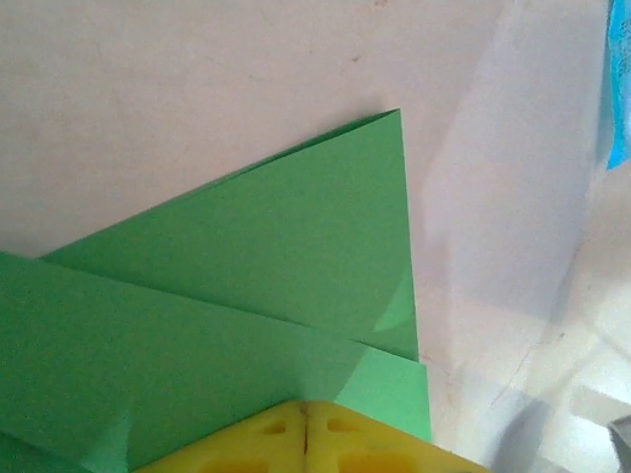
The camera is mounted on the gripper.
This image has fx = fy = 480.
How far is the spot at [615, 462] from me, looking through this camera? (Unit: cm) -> 45.7 cm
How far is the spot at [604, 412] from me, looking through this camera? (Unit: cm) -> 35.5 cm
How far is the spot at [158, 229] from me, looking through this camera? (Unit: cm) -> 6.4 cm
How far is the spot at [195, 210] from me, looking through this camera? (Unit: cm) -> 6.8 cm
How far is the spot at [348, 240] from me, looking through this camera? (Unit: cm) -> 9.3 cm
